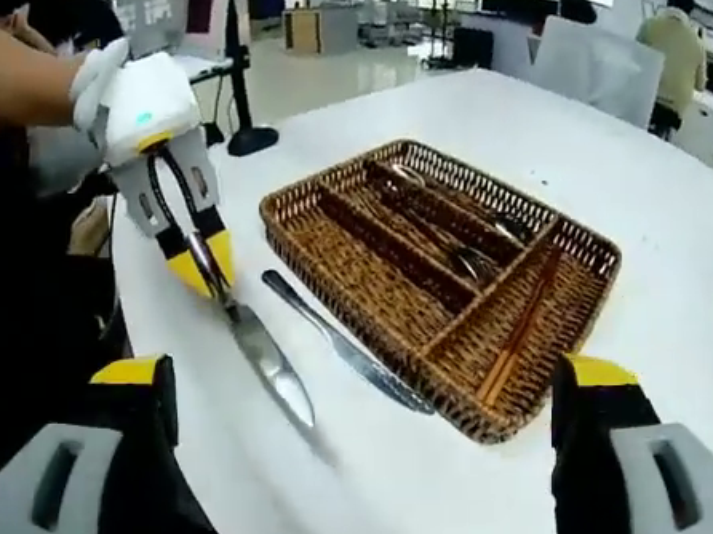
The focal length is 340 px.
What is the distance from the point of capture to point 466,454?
227 millimetres

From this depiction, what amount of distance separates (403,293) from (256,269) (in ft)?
0.543

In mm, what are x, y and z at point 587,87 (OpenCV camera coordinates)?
(749, -544, 783)

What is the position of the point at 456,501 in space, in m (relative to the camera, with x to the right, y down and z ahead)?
(0.072, 0.179, 0.201)

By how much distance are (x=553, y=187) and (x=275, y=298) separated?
44.5 cm

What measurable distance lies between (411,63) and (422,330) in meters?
4.616

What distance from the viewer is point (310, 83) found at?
336.5 cm

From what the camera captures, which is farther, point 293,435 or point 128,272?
point 128,272

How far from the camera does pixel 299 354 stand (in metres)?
0.300

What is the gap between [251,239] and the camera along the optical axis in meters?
0.411

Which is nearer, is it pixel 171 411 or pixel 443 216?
pixel 171 411

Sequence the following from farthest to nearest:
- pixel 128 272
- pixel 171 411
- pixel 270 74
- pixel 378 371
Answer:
pixel 270 74 → pixel 128 272 → pixel 378 371 → pixel 171 411

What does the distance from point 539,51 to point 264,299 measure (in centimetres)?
115.4

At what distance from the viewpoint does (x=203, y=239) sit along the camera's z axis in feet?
0.824

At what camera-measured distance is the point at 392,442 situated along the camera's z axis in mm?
241

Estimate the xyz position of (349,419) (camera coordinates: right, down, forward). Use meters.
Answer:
(-0.006, 0.125, 0.256)

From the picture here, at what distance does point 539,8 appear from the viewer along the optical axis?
10.586ft

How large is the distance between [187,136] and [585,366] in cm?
27.3

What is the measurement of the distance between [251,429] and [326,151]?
46.2cm

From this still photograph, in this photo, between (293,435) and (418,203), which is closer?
(293,435)

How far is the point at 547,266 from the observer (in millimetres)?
348

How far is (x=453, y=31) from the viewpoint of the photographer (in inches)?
143.52

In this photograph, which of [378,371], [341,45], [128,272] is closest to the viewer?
[378,371]
